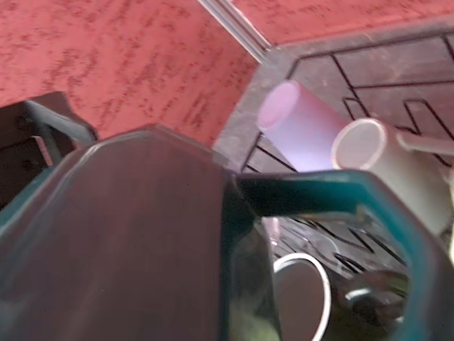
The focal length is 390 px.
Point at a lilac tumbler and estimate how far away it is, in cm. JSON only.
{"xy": [301, 123], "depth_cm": 38.8}
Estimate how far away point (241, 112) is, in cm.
80.6
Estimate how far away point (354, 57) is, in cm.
63.1
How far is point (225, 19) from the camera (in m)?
0.86
